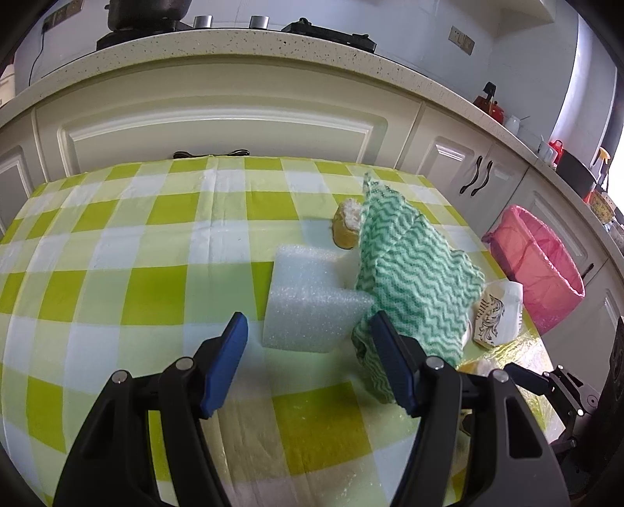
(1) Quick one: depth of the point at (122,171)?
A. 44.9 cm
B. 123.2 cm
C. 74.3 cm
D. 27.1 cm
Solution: D
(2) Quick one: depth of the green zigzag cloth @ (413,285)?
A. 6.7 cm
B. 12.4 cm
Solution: B
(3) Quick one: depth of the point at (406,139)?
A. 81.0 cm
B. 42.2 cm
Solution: B
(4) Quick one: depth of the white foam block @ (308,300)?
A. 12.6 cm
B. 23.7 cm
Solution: A
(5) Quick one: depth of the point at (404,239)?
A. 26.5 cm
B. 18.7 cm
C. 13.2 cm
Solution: C
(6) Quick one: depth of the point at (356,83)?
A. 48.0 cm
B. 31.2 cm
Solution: B
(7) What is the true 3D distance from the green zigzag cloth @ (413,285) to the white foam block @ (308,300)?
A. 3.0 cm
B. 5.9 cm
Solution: B
